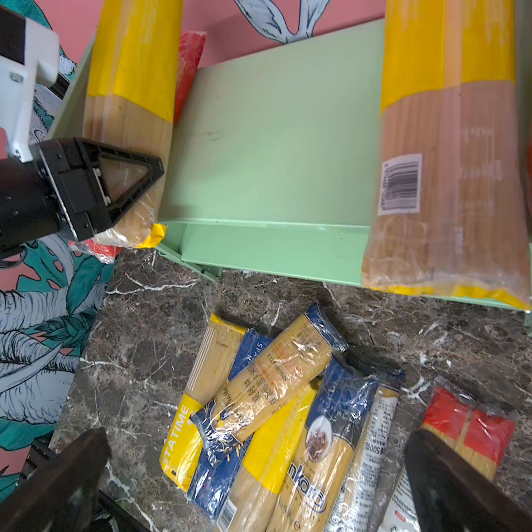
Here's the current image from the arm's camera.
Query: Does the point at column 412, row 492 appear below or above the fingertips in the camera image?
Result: below
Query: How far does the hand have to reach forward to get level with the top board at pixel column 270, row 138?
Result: ~25.3 cm
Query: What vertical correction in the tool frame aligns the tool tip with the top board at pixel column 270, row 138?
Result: up by 6.8 cm
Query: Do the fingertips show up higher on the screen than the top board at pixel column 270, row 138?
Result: nope
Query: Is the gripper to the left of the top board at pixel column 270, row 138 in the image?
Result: yep
